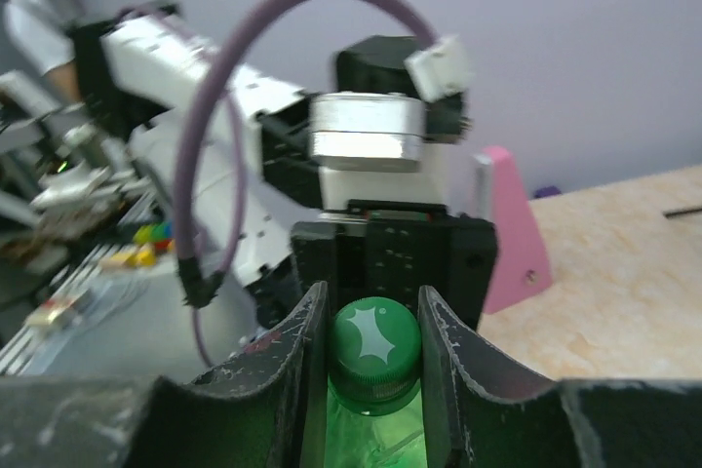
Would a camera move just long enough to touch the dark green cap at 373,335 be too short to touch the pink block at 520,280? yes
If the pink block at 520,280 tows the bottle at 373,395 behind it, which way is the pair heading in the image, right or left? right
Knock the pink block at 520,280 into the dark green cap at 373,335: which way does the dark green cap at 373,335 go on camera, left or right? left
